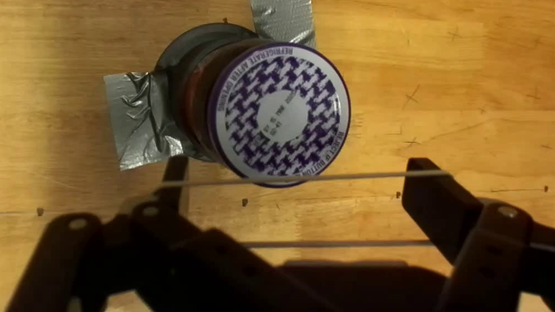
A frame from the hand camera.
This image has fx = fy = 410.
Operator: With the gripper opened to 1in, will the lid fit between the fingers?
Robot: no
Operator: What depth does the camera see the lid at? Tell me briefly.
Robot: Looks like 6.9in.
